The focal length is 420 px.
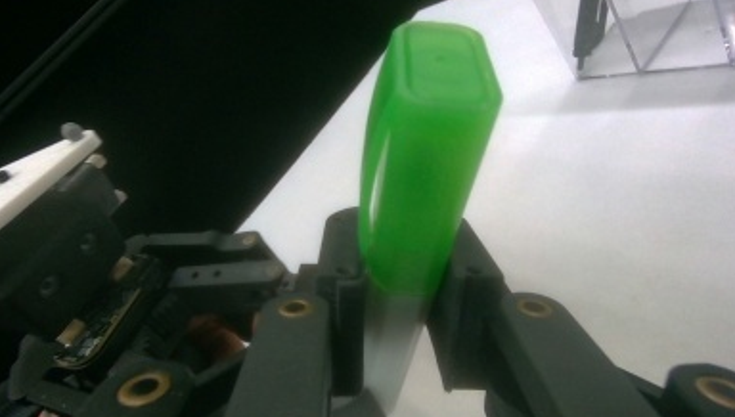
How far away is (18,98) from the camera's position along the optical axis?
2.953 feet

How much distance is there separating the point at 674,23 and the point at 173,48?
3.553 feet

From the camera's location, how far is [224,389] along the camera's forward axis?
62 mm

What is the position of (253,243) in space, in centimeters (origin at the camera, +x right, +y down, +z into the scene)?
(-4.6, 1.4, 16.8)

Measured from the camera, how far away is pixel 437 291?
8.4cm

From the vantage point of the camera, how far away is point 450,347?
0.078m

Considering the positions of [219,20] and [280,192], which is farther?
[219,20]

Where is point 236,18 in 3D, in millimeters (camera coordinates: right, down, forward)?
(-342, -496, 1075)

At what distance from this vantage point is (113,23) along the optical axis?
0.963m

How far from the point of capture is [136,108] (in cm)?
100.9

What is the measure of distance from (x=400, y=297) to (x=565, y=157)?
191 millimetres

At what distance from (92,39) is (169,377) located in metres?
1.163

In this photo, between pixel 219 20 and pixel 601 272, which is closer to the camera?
pixel 601 272

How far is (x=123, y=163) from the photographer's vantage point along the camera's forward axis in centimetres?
101.5

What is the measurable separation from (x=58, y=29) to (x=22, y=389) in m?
1.097

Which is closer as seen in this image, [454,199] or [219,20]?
[454,199]

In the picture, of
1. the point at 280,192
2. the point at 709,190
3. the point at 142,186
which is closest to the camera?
the point at 709,190

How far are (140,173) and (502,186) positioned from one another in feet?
3.357

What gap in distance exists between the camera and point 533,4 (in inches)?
14.86

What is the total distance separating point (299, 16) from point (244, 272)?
3.747 feet

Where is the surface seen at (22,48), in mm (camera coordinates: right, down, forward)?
(-775, -359, 907)

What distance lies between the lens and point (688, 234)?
167 millimetres

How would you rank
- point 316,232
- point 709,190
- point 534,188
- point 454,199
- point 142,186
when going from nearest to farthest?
1. point 454,199
2. point 709,190
3. point 534,188
4. point 316,232
5. point 142,186
